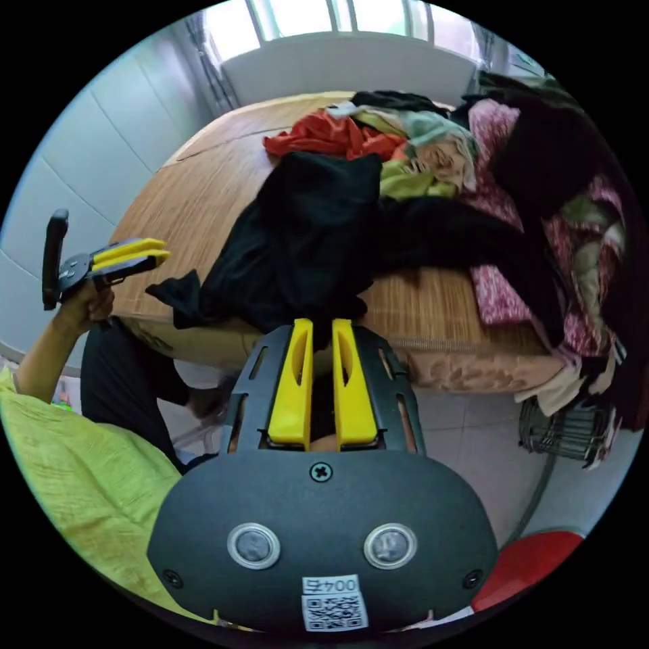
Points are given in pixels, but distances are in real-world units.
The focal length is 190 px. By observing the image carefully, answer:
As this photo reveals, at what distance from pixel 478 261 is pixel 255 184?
0.659 metres

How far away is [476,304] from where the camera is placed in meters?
0.315

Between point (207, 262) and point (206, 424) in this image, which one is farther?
point (206, 424)

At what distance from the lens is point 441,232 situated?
0.301 meters

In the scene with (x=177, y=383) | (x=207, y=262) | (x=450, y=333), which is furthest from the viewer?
(x=177, y=383)

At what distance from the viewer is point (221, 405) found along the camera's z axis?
0.942 m

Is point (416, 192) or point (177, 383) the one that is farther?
point (177, 383)

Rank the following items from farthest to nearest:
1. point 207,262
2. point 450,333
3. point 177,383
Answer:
point 177,383, point 207,262, point 450,333

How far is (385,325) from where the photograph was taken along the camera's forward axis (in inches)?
12.64

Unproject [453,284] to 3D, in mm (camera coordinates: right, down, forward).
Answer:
(261, -97, 331)

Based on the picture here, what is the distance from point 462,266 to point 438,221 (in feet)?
0.373

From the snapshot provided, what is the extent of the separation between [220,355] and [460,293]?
1.836 feet

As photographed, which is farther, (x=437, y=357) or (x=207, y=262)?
(x=207, y=262)

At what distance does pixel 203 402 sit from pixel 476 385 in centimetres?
113.9

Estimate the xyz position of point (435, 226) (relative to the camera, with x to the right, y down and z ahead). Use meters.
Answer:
(0.214, -0.206, 0.301)

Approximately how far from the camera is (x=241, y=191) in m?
0.473

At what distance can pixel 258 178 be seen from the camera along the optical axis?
481 millimetres

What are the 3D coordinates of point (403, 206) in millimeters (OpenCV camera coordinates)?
(156, -251, 313)

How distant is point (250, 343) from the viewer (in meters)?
0.366

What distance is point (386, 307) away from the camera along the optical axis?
0.330 metres

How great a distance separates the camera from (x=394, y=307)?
0.328 meters

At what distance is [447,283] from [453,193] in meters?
0.239

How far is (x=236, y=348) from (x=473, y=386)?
562 mm
